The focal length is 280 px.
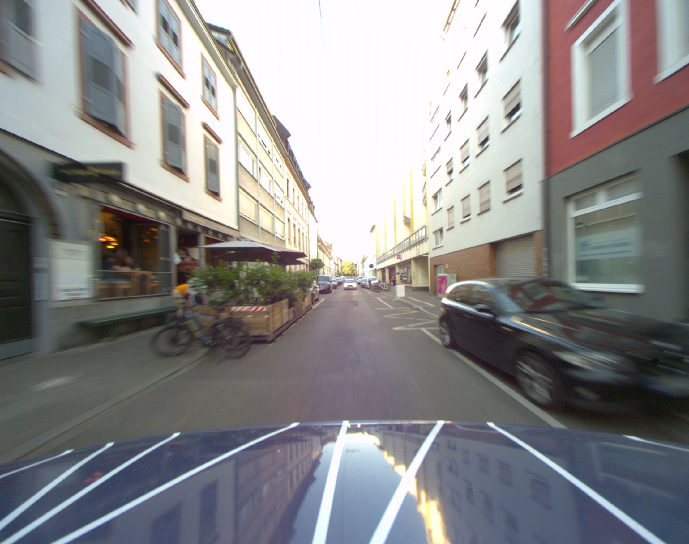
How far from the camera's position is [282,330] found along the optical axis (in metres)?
8.01

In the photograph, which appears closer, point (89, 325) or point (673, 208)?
point (673, 208)

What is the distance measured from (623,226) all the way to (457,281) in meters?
9.03

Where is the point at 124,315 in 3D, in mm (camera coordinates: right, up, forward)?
(-5449, -1081, 7005)

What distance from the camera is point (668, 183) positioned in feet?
16.7

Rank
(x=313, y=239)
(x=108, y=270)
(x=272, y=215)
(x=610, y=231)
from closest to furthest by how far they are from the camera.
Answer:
(x=610, y=231), (x=108, y=270), (x=272, y=215), (x=313, y=239)

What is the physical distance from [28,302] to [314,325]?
22.0ft

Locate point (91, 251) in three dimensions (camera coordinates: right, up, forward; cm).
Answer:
(-553, 44, 622)

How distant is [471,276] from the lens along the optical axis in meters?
13.7

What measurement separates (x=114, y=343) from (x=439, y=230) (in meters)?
17.1

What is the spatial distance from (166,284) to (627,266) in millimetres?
12276

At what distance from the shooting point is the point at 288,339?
7.73 metres

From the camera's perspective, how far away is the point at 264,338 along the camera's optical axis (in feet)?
21.3

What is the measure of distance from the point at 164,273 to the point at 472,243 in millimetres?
12670

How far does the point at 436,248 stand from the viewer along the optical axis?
19389 millimetres

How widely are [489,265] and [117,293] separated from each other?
500 inches

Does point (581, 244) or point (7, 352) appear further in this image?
point (581, 244)

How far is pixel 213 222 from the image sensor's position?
11.7m

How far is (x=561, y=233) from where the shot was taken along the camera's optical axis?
7697 mm

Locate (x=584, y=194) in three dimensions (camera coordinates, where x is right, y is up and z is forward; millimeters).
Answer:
(5893, 1900, 6914)

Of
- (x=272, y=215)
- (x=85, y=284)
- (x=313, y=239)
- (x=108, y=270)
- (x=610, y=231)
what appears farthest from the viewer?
(x=313, y=239)

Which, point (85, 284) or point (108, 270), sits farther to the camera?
point (108, 270)

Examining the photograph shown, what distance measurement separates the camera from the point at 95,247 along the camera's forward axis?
6.06 m
